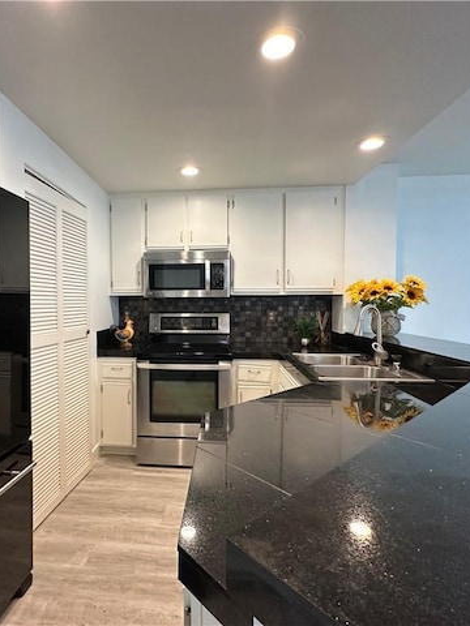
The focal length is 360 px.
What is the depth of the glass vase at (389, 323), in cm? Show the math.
Edges: (370, 320), (404, 320)
Real size ≈ 25.1 cm
Size in pixels = 404 - 370 = 34 px
Distance = focal length × real size / size in pixels = 360 × 25.1 / 34 = 265.8 cm
